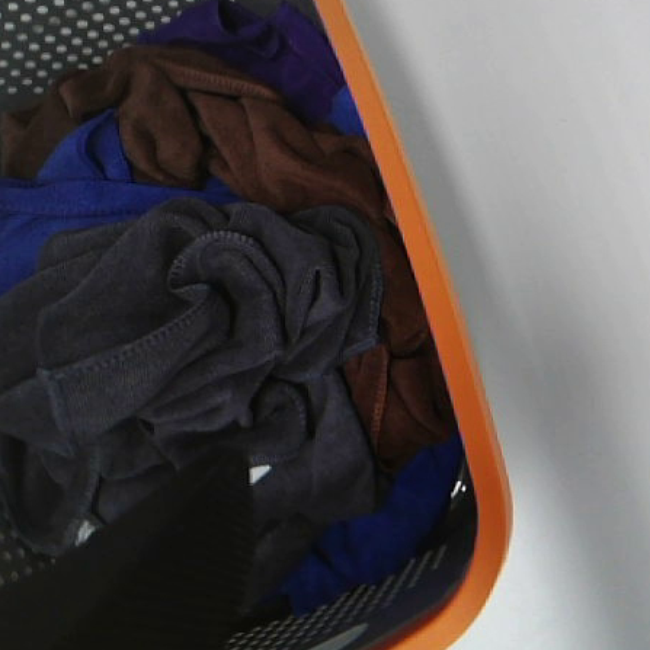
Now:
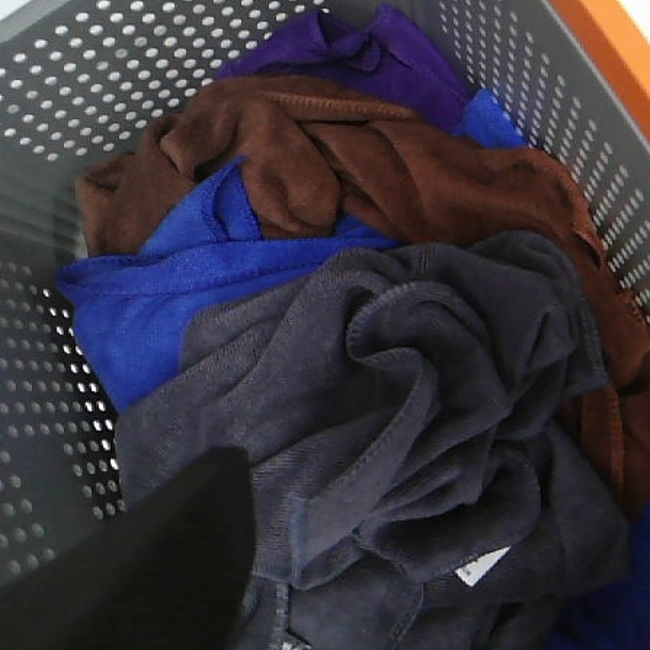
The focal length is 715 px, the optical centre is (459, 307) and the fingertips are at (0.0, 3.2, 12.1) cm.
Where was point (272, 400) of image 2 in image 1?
[99, 313]
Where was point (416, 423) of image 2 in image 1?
[184, 343]
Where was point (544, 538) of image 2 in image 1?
[301, 465]
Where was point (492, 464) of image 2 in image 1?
[272, 398]
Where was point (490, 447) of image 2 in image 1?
[264, 379]
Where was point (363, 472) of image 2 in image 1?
[119, 369]
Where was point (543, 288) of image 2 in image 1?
[317, 250]
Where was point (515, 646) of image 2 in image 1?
[269, 556]
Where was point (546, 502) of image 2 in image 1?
[312, 436]
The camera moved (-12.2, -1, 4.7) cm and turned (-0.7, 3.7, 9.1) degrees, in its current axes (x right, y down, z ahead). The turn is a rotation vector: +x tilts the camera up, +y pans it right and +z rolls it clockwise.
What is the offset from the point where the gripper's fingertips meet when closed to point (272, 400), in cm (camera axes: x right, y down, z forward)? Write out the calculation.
Same point in image 1: (99, 313)
Lens distortion: small
Corrected for the turn = (99, 313) rotated by (0.7, -3.7, -9.1) degrees = (45, 367)
Shift in x = 45 - 272 = -227 px
Pixels from centre = 45 - 459 = -414 px
Depth = (focal length · move right - pixels from centre · move ahead) / shift = (715 · (-12.2) - (-414) · 4.7) / (-227) = (-8723 - (-1945.8)) / (-227) = -6777.2 / (-227) = 29.9 cm
Right of the camera = (x - centre x) · depth / focal length = (272 - 459) · 29.9 / 715 = -7.8 cm
Down from the camera = (y - centre y) · depth / focal length = (400 - 307) · 29.9 / 715 = 3.9 cm
From the fingertips = (right, down, depth) - fingertips = (-7.8, 3.9, 29.9) - (0.0, 3.2, 12.1) = (-7.8, 0.7, 17.8) cm
Between the fingers? no
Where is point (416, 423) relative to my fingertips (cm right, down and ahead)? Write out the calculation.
Same point in image 1: (184, 343)
Lens distortion: small
Corrected for the turn = (184, 343) rotated by (0.7, -3.7, -9.1) degrees = (139, 383)
Shift in x = 139 - 416 = -277 px
Pixels from centre = 139 - 459 = -320 px
Depth = (focal length · move right - pixels from centre · move ahead) / shift = (715 · (-12.2) - (-320) · 4.7) / (-277) = (-8723 - (-1504)) / (-277) = -7219 / (-277) = 26.1 cm
Right of the camera = (x - centre x) · depth / focal length = (416 - 459) · 26.1 / 715 = -1.6 cm
Down from the camera = (y - centre y) · depth / focal length = (423 - 307) · 26.1 / 715 = 4.2 cm
From the fingertips = (right, down, depth) - fingertips = (-1.6, 4.2, 26.1) - (0.0, 3.2, 12.1) = (-1.6, 1.0, 14.0) cm
Between the fingers? no
